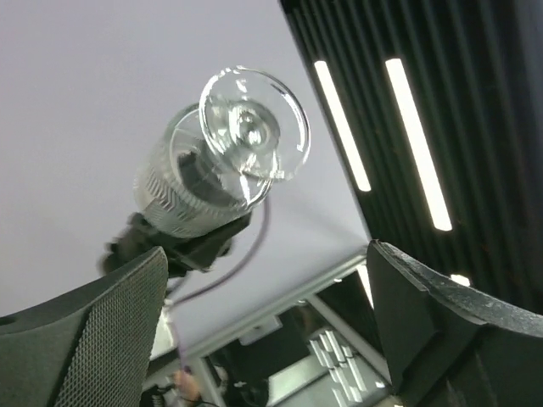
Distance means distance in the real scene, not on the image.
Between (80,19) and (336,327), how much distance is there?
12.554 feet

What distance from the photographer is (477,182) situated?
2.04 m

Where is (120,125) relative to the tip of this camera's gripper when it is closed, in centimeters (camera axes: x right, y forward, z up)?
(-31.3, 60.6, 18.1)

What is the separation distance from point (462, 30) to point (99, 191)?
1.76 m

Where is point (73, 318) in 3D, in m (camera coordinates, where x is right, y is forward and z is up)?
(-0.041, 0.076, -0.024)

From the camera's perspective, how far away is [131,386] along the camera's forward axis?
10.6 cm

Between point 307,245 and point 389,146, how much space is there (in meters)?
1.99

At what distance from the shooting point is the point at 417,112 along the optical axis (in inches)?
87.40

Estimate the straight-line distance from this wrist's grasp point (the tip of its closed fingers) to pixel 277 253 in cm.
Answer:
75.3

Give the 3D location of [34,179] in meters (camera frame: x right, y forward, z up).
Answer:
(-0.472, 0.723, 0.048)

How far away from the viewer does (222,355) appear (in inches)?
40.50

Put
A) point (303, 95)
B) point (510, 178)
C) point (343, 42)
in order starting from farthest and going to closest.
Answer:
point (343, 42) → point (510, 178) → point (303, 95)

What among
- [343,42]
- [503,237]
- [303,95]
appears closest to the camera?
[303,95]

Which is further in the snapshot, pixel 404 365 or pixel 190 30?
pixel 190 30

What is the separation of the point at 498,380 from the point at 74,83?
83.0 cm

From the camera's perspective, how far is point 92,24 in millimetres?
714

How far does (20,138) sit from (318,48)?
2593 mm

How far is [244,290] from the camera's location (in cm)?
88.1

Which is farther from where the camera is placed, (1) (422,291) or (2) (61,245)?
(2) (61,245)

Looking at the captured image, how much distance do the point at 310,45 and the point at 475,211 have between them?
179.4 cm

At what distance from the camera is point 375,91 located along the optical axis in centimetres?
251.3

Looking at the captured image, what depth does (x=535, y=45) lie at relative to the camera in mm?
1479

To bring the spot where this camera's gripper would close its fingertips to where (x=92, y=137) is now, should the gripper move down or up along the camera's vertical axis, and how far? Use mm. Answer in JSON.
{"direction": "up", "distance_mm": 153}

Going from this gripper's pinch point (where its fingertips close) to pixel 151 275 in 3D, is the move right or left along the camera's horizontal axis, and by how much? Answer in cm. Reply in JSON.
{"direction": "left", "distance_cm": 4.1}

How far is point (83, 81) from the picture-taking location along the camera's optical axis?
0.72m

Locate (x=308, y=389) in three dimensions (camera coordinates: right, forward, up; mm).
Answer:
(392, 3868, -1975)

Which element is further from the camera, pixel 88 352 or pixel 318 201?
pixel 318 201
